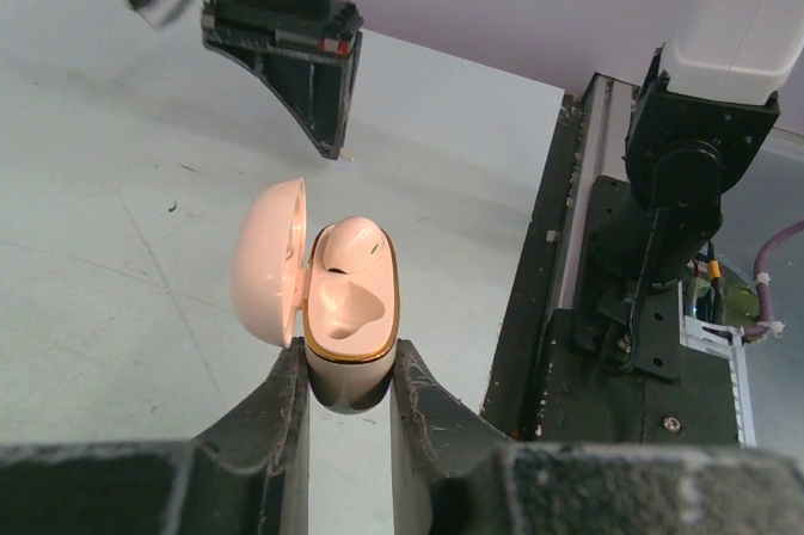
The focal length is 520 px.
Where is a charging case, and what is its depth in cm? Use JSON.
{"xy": [280, 283], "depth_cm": 11.1}
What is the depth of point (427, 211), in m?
0.409
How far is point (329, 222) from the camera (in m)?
0.387
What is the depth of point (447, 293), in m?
0.358
